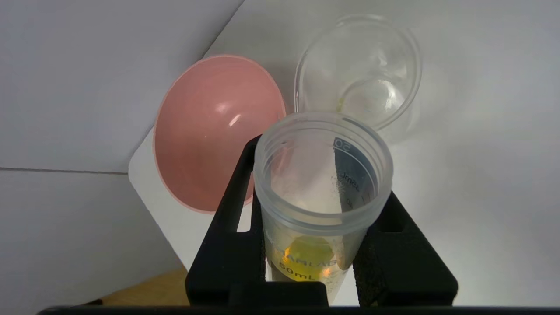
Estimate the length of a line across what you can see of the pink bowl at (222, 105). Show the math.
Real span: about 15.1 cm
Edges: (166, 186), (256, 63)
Span in the image = sqrt((256 - 166)^2 + (186 - 63)^2) = 152 px
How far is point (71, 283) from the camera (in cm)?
57.3
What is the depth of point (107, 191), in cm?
44.3
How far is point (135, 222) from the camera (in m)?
0.559
